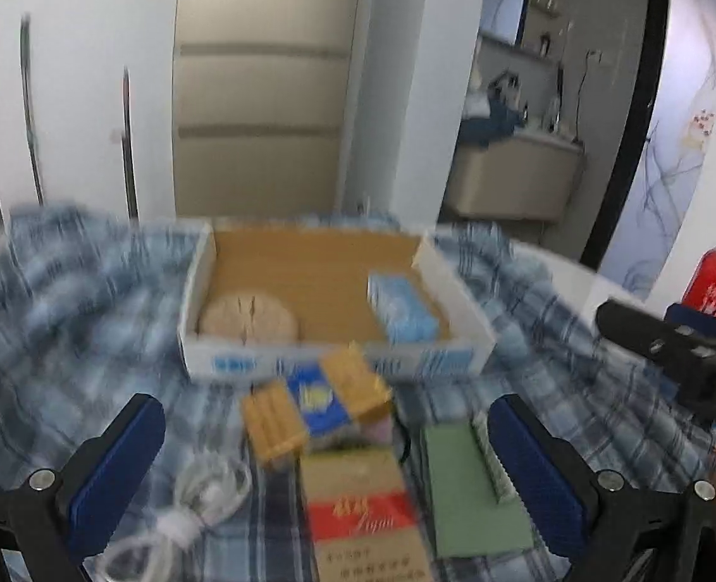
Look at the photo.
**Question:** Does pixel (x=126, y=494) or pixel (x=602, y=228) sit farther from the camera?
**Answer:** pixel (x=602, y=228)

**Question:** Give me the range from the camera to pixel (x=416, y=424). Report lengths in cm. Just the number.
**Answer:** 26.9

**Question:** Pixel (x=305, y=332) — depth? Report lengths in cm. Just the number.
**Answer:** 33.0

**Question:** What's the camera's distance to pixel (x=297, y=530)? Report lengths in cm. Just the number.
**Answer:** 18.8

